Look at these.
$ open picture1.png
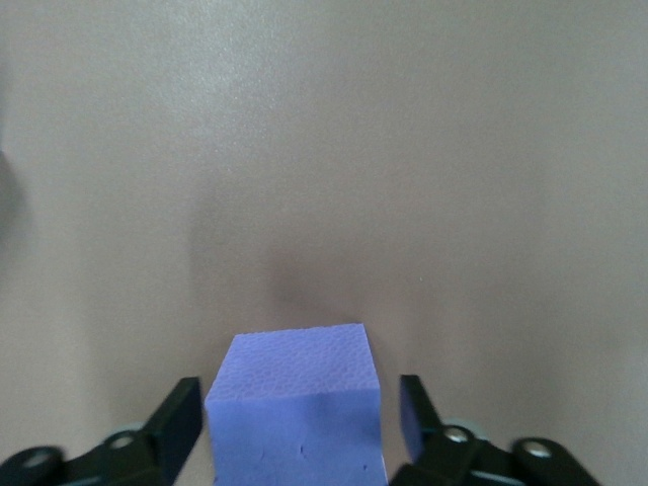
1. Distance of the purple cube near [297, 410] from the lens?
124 mm
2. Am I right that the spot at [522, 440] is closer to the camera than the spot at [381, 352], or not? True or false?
true
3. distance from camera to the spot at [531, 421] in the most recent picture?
195 mm
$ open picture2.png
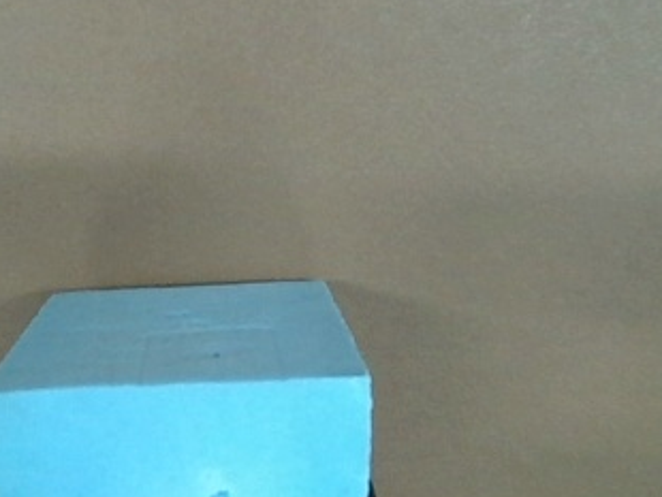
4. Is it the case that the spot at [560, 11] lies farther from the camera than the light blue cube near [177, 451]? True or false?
true
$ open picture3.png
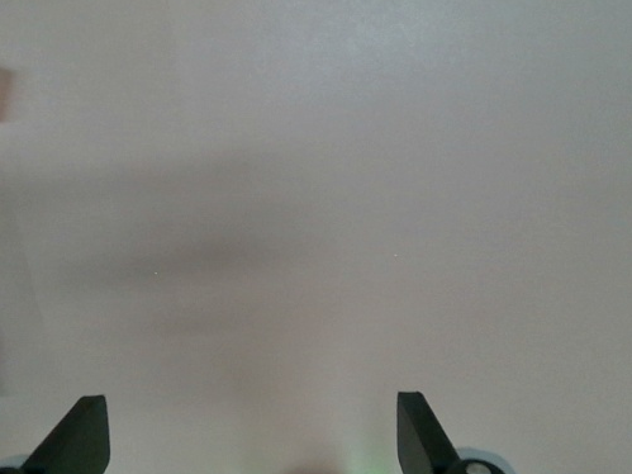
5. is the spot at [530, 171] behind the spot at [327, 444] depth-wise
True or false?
false
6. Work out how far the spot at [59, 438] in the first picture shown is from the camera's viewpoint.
189 mm
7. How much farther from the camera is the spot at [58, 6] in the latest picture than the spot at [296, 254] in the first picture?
342 mm
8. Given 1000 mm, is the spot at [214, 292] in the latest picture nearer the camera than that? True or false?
true
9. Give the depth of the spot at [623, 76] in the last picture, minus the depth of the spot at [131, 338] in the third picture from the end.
397 mm
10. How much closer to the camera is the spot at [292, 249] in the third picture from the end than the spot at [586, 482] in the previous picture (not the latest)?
29 mm
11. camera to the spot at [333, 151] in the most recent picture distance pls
587 mm
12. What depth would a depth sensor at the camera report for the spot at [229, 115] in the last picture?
568 mm
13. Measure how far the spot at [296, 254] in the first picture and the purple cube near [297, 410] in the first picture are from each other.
73 mm
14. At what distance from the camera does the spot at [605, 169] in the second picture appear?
192 mm
